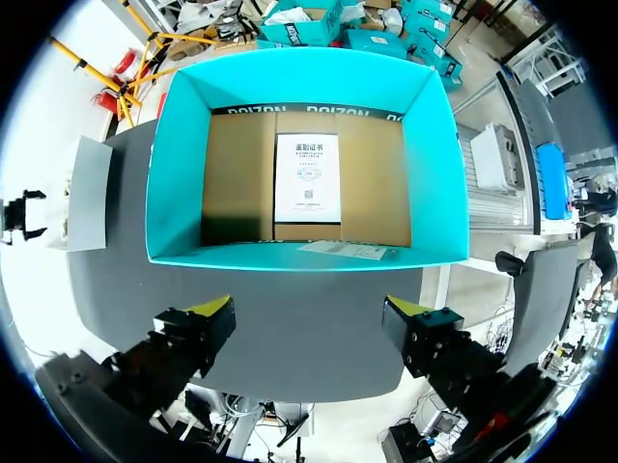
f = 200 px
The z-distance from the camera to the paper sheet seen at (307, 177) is 35 cm.
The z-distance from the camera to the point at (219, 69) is 21 cm.
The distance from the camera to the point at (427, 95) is 23 cm.
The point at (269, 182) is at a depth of 34 cm.
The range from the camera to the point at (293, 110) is 33 cm.
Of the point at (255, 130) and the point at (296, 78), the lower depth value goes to the point at (296, 78).
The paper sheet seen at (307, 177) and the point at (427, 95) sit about 26 cm from each other.
